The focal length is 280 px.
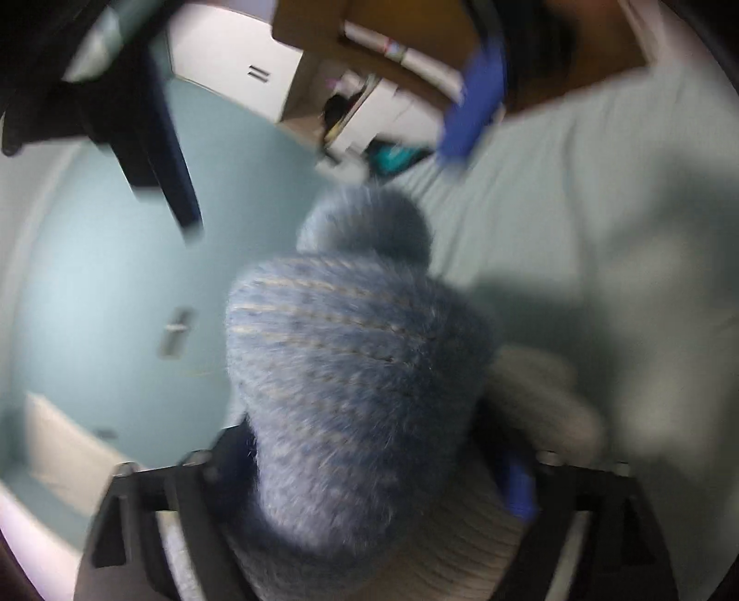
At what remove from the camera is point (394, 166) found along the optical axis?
1074mm

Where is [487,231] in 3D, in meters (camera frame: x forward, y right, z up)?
(0.253, 0.114, 0.084)

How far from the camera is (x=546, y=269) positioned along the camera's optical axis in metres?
0.174

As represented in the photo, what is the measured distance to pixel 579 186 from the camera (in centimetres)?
16.9

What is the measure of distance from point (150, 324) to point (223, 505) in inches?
66.84

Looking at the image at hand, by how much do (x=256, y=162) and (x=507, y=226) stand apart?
1760 mm

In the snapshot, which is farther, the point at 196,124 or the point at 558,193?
the point at 196,124

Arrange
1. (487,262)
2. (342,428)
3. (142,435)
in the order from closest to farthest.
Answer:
(342,428) < (487,262) < (142,435)

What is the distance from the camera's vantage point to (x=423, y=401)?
67 millimetres

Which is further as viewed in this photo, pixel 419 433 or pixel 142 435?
pixel 142 435

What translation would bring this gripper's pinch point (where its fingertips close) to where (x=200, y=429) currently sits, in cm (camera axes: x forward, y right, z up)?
(122.8, -100.0, -62.5)

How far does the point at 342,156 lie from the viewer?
1.368 metres

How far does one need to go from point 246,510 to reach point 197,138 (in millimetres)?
2074

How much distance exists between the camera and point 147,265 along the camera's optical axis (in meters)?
1.239

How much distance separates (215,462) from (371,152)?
1329 millimetres

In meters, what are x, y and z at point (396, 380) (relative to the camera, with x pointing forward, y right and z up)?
(0.065, 0.006, -0.015)

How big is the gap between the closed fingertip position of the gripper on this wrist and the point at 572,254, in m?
0.161

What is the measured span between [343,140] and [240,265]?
2.888ft

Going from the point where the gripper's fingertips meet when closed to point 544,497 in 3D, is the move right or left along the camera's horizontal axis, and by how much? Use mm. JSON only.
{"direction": "right", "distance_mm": 45}

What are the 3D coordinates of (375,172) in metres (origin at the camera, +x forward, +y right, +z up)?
(1.128, 0.018, 0.631)

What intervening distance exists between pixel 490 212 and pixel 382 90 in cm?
99.8

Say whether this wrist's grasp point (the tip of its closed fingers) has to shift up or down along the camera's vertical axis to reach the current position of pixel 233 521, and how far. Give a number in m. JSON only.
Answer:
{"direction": "down", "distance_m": 0.025}

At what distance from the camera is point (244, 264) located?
148.6 cm

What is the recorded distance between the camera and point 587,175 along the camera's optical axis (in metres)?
0.163

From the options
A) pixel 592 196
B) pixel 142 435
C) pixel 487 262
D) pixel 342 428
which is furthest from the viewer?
pixel 142 435

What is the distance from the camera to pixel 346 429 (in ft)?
0.206
